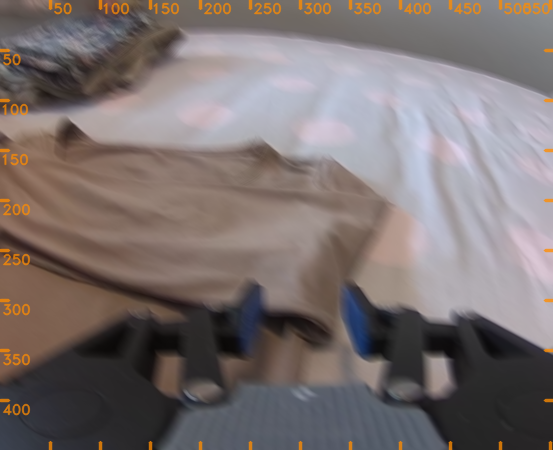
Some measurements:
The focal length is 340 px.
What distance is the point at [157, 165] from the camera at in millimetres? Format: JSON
{"answer_mm": 317}
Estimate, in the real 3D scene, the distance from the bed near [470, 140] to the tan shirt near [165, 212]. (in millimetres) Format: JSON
{"answer_mm": 396}
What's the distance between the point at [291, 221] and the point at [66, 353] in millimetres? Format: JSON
{"answer_mm": 190}
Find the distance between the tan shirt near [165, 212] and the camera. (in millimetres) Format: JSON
{"answer_mm": 252}
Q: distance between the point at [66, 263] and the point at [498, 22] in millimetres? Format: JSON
{"answer_mm": 1926}
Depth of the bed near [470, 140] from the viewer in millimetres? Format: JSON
{"answer_mm": 405}
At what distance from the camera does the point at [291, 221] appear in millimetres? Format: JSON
{"answer_mm": 242}
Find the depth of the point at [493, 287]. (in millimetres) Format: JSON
{"answer_mm": 215}
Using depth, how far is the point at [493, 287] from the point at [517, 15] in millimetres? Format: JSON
{"answer_mm": 1795}
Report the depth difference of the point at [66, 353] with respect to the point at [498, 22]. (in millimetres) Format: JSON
{"answer_mm": -1167}
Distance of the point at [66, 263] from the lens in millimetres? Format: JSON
{"answer_mm": 208}
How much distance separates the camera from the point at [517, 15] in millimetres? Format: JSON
{"answer_mm": 1169}
